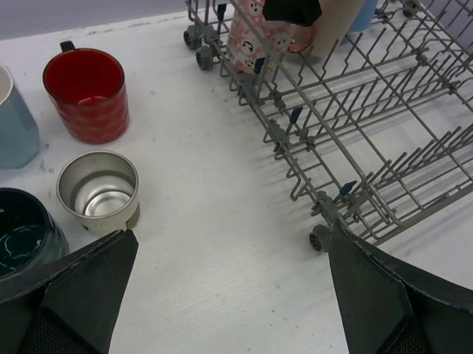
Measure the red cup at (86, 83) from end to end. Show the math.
Physical span ≈ 13.0 cm
Edges: (65, 42), (115, 138)
Apparent span = sqrt((115 - 65)^2 + (138 - 42)^2) = 108 px
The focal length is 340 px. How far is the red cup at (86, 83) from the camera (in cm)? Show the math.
Depth = focal length * physical span / apparent span = 340 * 13.0 / 108 = 40.9 cm
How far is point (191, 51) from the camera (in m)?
0.550
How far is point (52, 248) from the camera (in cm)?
32.5
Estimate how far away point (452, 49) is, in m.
0.677
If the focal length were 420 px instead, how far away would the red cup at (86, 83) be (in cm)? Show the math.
Depth = focal length * physical span / apparent span = 420 * 13.0 / 108 = 50.6 cm
